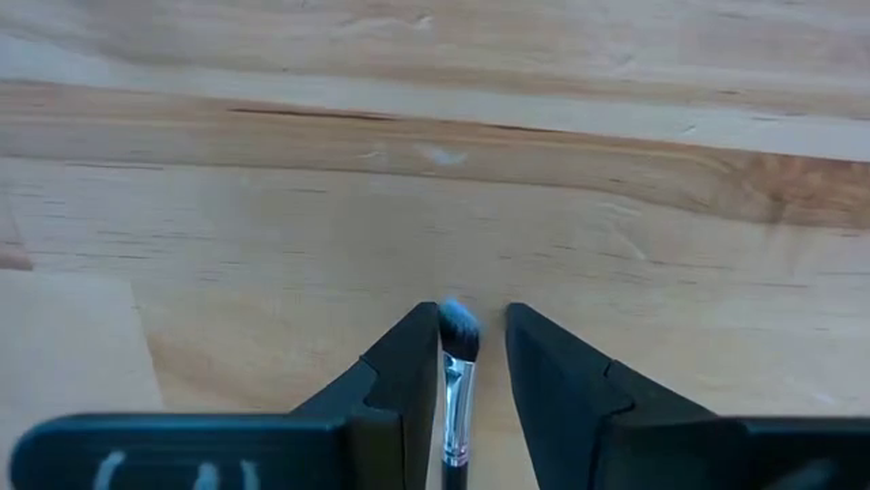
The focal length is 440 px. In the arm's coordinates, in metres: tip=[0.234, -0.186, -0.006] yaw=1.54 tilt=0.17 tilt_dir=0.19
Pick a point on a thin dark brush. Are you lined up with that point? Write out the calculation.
Thin dark brush: at (457, 321)
Where the gripper would land: (479, 327)
Gap right in the picture ≈ -0.006 m
Gap up in the picture ≈ 0.003 m
Picture right, in the arm's axes = (cos(yaw), sin(yaw)) = (cos(1.54), sin(1.54)) = (0.031, 1.000)
Picture up, in the arm's axes = (-sin(yaw), cos(yaw)) = (-1.000, 0.031)
Move = gap right × picture right + gap up × picture up = -0.006 × (0.031, 1.000) + 0.003 × (-1.000, 0.031) = (-0.003, -0.006) m
New position = tip + move = (0.234, -0.186) + (-0.003, -0.006) = (0.231, -0.192) m
Distance to move = √((-0.003)² + (-0.006)²) = 0.007 m
Lined up (within 0.02 m)? 0.007 < 0.02, so yes
